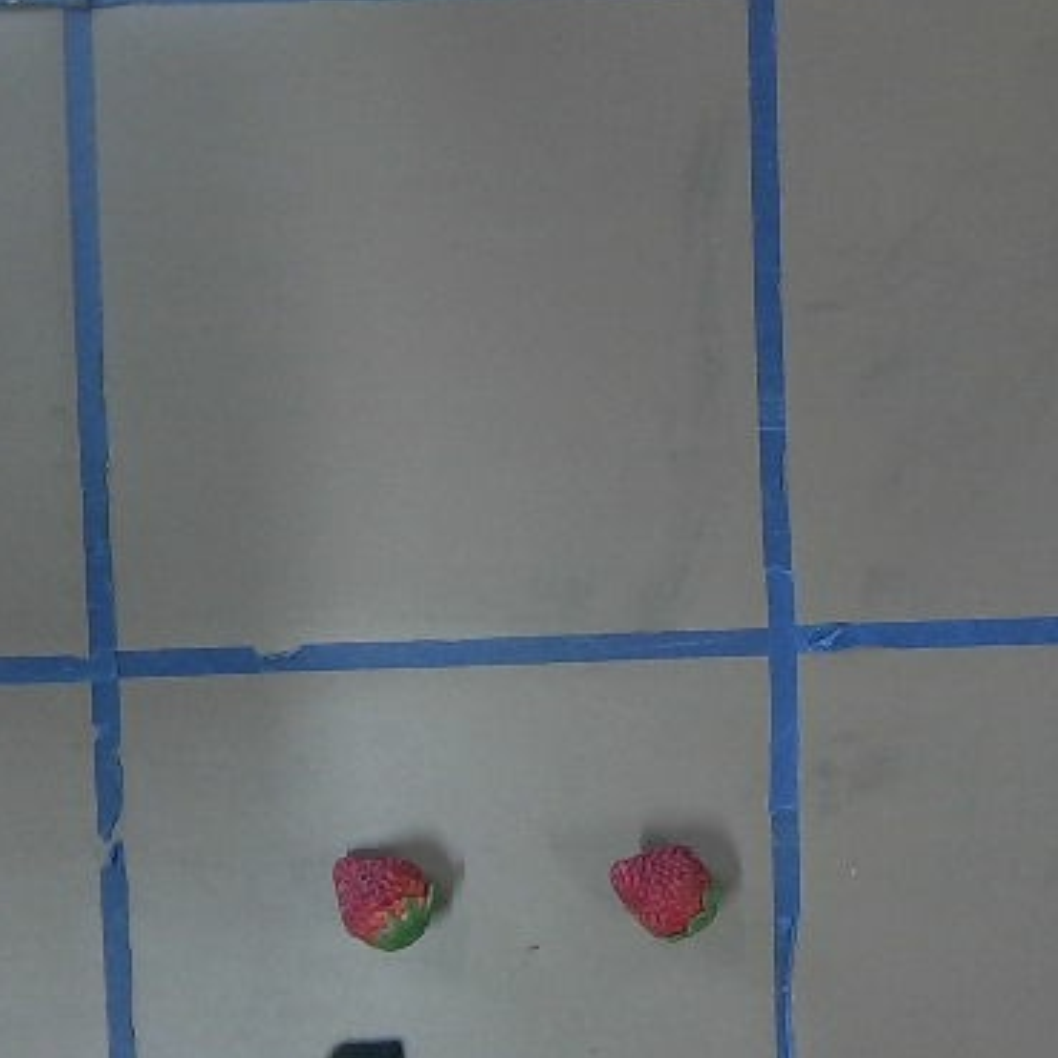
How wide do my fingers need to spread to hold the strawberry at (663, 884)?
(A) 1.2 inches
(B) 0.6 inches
(A) 1.2 inches
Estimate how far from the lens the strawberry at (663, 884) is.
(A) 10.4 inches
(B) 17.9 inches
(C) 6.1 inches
(B) 17.9 inches
